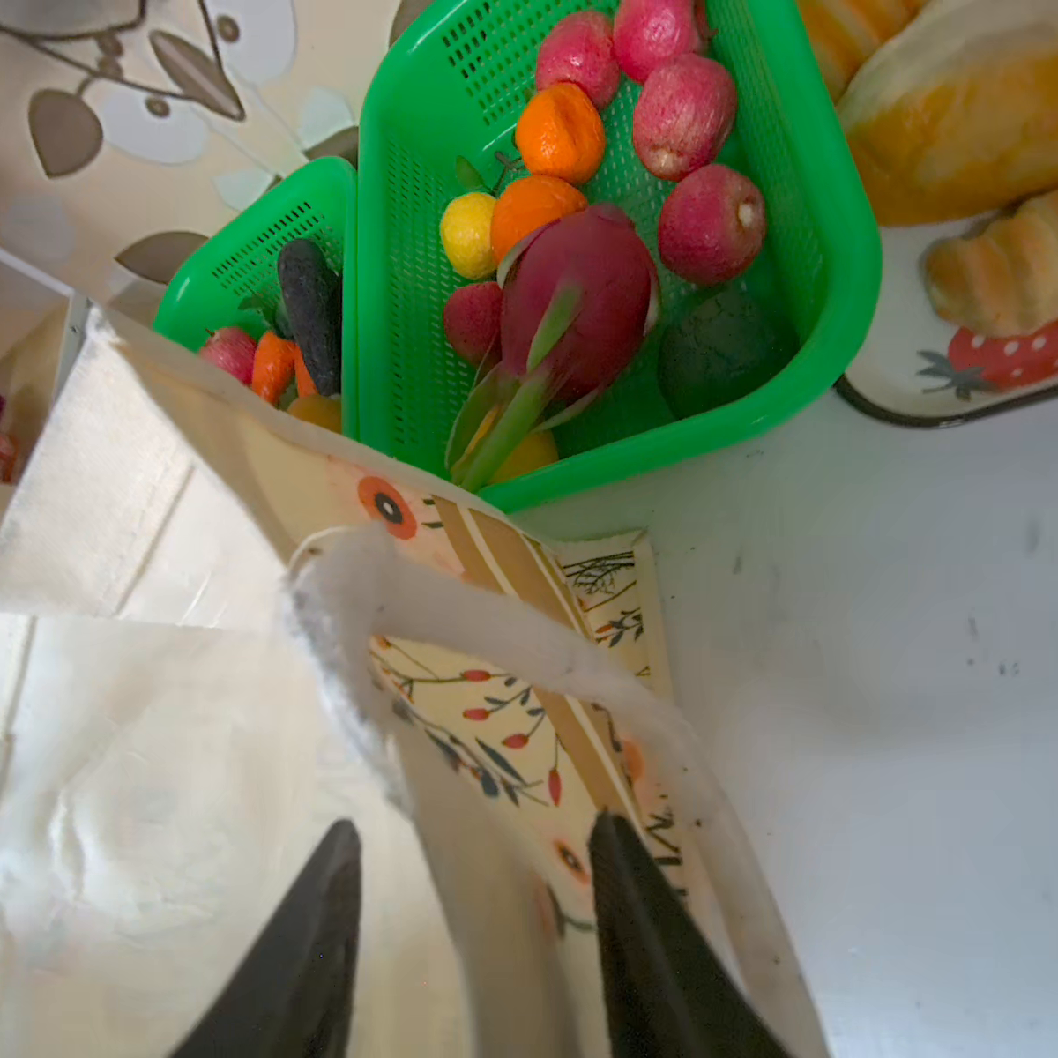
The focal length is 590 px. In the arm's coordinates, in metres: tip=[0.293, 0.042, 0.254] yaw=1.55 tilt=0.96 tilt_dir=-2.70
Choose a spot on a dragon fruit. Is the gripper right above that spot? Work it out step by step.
Dragon fruit: at (577, 273)
Spot straight below the gripper: (742, 782)
Error right in the picture ≈ -0.027 m
Error up in the picture ≈ 0.225 m
Picture right, in the arm's axes = (cos(yaw), sin(yaw)) = (cos(1.55), sin(1.55)) = (0.021, 1.000)
Picture up, in the arm's axes = (-sin(yaw), cos(yaw)) = (-1.000, 0.021)
Move = error right × picture right + error up × picture up = -0.027 × (0.021, 1.000) + 0.225 × (-1.000, 0.021) = (-0.226, -0.022) m
New position = tip + move = (0.293, 0.042) + (-0.226, -0.022) = (0.067, 0.020) m
Distance to move = √((-0.226)² + (-0.022)²) = 0.227 m
Lined up (within 0.02 m)? 0.227 ≥ 0.02, so no
